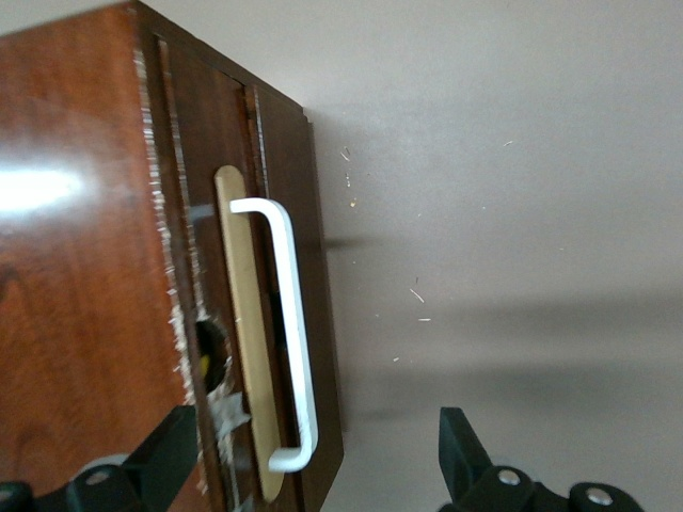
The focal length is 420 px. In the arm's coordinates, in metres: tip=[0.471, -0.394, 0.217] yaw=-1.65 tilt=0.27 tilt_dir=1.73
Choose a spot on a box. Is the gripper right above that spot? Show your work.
Box: pixel (75, 268)
Going straight down, the gripper lands at: (397, 291)
Error right in the image ≈ -0.135 m
Error up in the image ≈ 0.055 m
Image right, in the arm's axes = (cos(yaw), sin(yaw)) = (cos(-1.65), sin(-1.65)) = (-0.079, -0.997)
Image up, in the arm's axes = (-sin(yaw), cos(yaw)) = (0.997, -0.079)
Move = error right * image right + error up * image up = -0.135 * (-0.079, -0.997) + 0.055 * (0.997, -0.079) = (0.066, 0.130) m
New position = tip + move = (0.471, -0.394) + (0.066, 0.130) = (0.537, -0.264) m
Length of the move = sqrt(0.066^2 + 0.130^2) = 0.146 m
Lined up (within 0.02 m)? 0.146 >= 0.02, so no
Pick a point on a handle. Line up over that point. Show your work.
Handle: pixel (290, 321)
Going straight down, the gripper lands at: (397, 291)
Error right in the image ≈ -0.039 m
Error up in the image ≈ 0.018 m, after correcting for the viewing angle (in raw pixels, the point is below the landing spot)
Image right, in the arm's axes = (cos(yaw), sin(yaw)) = (cos(-1.65), sin(-1.65)) = (-0.079, -0.997)
Image up, in the arm's axes = (-sin(yaw), cos(yaw)) = (0.997, -0.079)
Move = error right * image right + error up * image up = -0.039 * (-0.079, -0.997) + 0.018 * (0.997, -0.079) = (0.021, 0.037) m
New position = tip + move = (0.471, -0.394) + (0.021, 0.037) = (0.492, -0.357) m
Length of the move = sqrt(0.021^2 + 0.037^2) = 0.043 m
Lined up already (within 0.02 m)? 0.043 >= 0.02, so no
